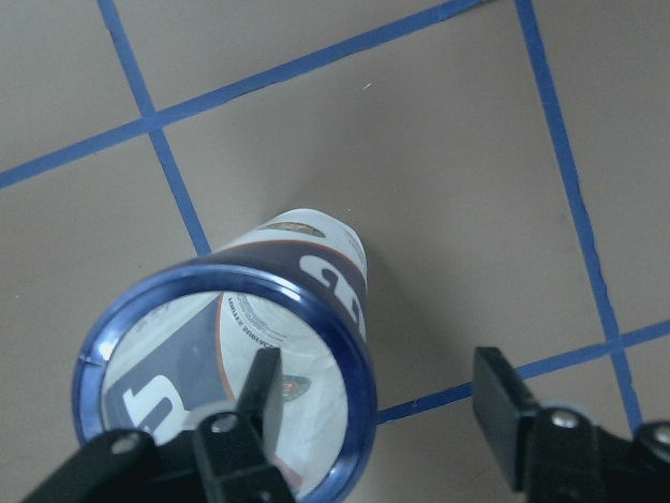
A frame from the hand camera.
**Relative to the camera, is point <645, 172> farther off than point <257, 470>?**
yes

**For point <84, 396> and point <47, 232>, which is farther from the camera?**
point <47, 232>

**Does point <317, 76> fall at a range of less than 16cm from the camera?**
no

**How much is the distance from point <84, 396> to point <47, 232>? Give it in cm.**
23.7

